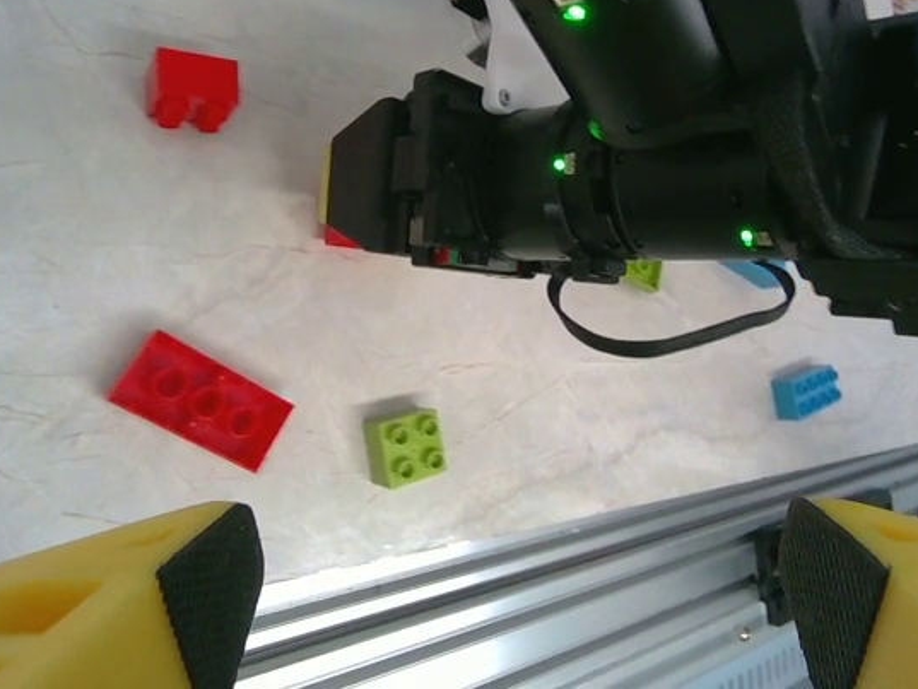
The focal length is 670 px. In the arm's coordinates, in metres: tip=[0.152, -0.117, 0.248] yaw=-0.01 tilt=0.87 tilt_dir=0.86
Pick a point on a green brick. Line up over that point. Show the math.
Green brick: pixel (406, 448)
Where the gripper would land: (171, 444)
Error right in the image: about 0.098 m
Error up in the image: about -0.004 m
Image right, in the arm's axes = (cos(yaw), sin(yaw)) = (cos(-0.01), sin(-0.01)) = (1.000, -0.010)
Image up, in the arm's axes = (-sin(yaw), cos(yaw)) = (0.010, 1.000)
Move = error right * image right + error up * image up = 0.098 * (1.000, -0.010) + (-0.004) * (0.010, 1.000) = (0.098, -0.005) m
Goal = tip + move = (0.152, -0.117) + (0.098, -0.005) = (0.250, -0.122) m
Length of the move = sqrt(0.098^2 + (-0.005)^2) = 0.098 m
Lined up before moving (within 0.02 m)? 0.098 >= 0.02, so no
